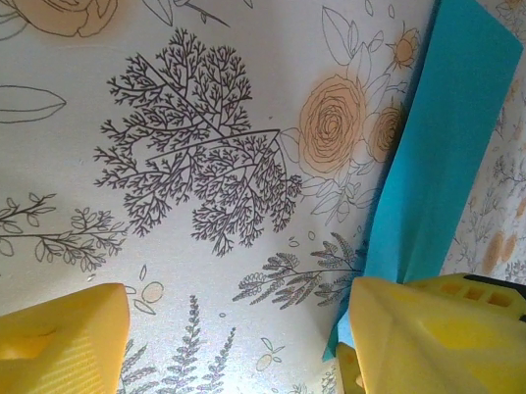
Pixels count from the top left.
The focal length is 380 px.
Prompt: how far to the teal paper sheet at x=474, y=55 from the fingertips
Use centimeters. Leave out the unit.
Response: 19.2

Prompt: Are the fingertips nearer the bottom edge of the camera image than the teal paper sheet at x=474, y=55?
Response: yes

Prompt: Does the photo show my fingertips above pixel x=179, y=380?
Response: yes

